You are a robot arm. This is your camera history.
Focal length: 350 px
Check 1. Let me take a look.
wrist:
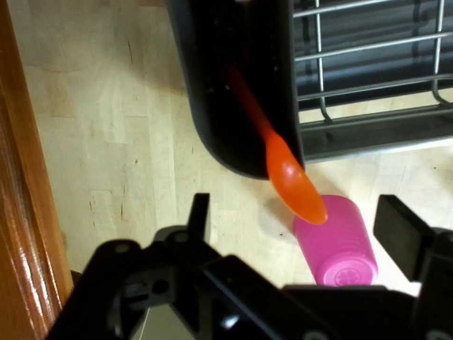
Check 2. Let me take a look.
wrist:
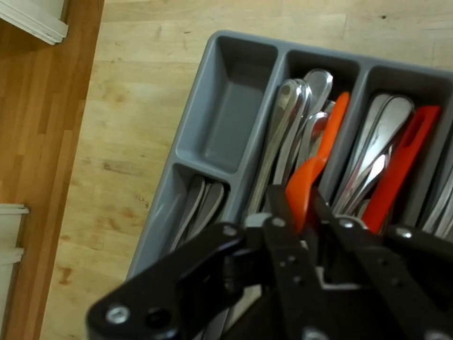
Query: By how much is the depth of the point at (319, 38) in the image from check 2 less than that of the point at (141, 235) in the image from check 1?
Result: 0.097 m
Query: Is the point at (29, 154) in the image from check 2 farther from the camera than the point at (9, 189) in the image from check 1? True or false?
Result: true
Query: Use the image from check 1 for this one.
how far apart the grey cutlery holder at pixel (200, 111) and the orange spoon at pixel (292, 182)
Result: ~0.061 m
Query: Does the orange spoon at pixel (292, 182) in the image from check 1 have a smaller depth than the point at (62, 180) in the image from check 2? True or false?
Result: true
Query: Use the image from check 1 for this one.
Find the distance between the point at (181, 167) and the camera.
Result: ~0.367 m
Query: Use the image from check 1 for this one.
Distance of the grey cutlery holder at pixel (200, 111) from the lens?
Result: ~0.183 m
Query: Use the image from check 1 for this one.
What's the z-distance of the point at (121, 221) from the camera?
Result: ~0.403 m
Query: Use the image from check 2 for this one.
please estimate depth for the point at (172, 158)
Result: ~0.300 m
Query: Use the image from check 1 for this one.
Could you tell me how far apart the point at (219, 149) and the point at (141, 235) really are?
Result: ~0.255 m
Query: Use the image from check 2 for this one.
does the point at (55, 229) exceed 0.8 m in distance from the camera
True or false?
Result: true
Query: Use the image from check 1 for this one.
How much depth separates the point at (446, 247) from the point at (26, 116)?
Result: ~0.101 m
